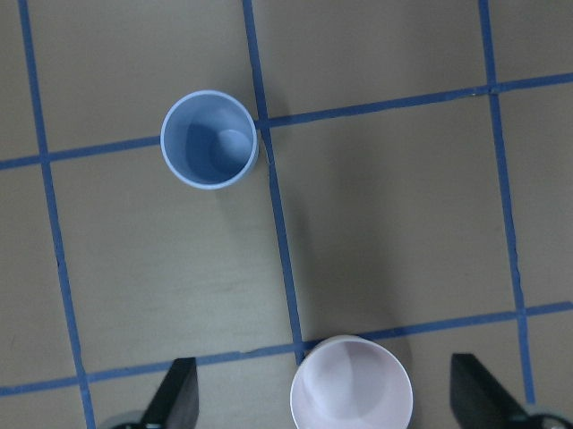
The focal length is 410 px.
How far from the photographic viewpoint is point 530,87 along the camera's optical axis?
1.343 feet

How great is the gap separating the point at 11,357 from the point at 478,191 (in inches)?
20.29

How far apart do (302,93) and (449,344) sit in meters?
0.297

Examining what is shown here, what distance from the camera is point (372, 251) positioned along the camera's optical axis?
1.383 feet

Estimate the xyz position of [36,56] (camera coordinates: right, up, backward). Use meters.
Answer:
(-0.260, 0.161, -0.421)

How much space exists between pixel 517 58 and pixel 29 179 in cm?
50.7

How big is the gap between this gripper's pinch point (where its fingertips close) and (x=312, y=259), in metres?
0.264

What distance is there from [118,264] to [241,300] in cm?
13.2

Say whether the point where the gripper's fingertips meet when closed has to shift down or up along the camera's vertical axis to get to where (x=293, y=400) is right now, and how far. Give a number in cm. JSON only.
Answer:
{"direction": "down", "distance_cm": 12.6}

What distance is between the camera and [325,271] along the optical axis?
424 millimetres

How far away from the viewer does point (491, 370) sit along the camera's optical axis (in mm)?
424

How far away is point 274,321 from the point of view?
42.7 centimetres

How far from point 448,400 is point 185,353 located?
10.86 inches

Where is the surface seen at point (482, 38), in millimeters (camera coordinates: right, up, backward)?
(190, 173, -409)

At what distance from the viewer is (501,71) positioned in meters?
0.409

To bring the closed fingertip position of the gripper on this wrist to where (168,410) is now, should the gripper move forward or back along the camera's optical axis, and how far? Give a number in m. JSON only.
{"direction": "back", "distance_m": 0.047}

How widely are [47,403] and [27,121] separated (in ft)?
0.977

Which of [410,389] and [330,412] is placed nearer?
[410,389]

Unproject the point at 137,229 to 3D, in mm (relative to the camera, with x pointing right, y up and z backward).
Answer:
(-157, -16, -426)

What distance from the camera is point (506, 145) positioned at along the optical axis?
0.413 metres

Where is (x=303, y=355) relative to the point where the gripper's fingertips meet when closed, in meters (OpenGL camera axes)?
(0.002, -0.088, -0.269)

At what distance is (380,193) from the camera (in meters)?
0.418

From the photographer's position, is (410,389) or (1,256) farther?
(1,256)

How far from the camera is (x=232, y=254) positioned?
0.425 metres
